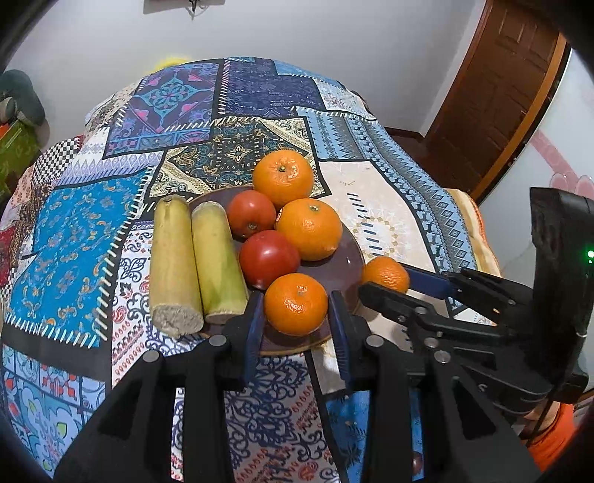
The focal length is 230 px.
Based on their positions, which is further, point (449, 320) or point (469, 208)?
point (469, 208)

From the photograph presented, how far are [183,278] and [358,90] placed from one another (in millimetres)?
1729

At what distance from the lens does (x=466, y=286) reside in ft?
0.446

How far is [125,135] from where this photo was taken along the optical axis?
28.3cm

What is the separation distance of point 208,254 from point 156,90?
16.10 inches

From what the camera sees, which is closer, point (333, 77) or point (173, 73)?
point (173, 73)

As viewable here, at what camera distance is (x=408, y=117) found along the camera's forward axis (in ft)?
5.619

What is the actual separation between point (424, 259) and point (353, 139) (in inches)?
10.03

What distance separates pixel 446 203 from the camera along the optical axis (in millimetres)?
270

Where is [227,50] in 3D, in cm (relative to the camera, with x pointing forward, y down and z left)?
(85.7, -100.5, 37.3)

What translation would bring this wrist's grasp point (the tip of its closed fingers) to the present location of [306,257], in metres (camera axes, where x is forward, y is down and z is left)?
(0.079, -0.018, -0.009)

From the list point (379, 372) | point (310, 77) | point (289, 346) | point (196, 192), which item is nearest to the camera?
point (379, 372)

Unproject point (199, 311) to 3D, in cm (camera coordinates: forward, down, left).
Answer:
(12.2, 4.3, 5.9)

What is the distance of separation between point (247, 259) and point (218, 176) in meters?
0.161

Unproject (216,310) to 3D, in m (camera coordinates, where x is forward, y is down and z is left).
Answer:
(0.132, 0.045, 0.051)

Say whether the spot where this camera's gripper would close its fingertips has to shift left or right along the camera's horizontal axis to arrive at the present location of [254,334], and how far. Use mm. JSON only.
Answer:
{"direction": "left", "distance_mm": 18}

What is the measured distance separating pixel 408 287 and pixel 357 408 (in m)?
0.109

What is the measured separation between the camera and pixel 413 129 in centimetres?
187.2

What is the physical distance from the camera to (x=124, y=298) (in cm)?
15.1

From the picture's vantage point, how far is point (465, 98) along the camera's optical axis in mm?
1264

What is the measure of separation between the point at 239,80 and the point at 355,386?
1.710 feet

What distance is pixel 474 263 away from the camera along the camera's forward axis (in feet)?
0.792

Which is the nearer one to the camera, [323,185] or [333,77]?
[323,185]

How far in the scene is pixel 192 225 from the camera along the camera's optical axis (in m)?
0.181

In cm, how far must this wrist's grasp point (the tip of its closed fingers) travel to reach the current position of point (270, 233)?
6.8

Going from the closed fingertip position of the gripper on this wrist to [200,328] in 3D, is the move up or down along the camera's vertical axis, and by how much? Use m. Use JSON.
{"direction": "down", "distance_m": 0.022}

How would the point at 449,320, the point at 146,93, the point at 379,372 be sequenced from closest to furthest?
the point at 379,372
the point at 449,320
the point at 146,93
